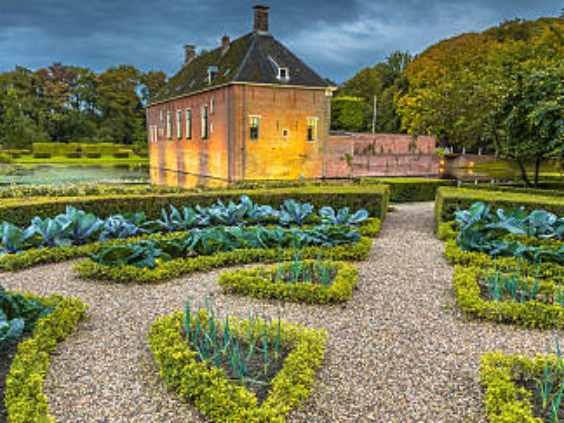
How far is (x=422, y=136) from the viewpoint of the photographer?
126 feet

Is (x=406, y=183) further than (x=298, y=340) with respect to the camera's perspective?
Yes

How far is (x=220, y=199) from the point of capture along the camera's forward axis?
9200 millimetres

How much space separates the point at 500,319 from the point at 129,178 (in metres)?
27.2

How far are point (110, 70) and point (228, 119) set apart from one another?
41.6 meters

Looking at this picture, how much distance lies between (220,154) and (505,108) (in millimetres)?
14895

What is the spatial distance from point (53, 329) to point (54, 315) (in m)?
0.20

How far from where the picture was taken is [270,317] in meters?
4.73

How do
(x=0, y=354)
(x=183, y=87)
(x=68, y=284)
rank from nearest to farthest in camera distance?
(x=0, y=354), (x=68, y=284), (x=183, y=87)

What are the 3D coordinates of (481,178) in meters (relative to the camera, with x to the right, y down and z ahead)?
(12.01, -2.08, 28.66)

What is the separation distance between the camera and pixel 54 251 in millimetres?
6293

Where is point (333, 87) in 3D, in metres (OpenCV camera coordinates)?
(2.73, -6.88, 25.09)

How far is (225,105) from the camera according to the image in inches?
932

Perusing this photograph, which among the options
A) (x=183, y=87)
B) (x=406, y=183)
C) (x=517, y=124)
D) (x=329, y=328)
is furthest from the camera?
(x=183, y=87)

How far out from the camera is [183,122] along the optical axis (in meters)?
29.3

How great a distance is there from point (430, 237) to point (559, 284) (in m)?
3.36

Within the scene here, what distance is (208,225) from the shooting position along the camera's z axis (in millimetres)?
7974

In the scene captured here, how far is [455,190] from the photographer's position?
35.2 feet

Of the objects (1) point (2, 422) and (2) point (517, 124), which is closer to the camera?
(1) point (2, 422)

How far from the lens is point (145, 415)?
3023mm

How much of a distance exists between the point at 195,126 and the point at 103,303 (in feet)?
78.5

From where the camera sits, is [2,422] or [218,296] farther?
[218,296]

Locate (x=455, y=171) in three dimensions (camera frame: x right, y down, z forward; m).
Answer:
(13.15, -3.16, 35.97)
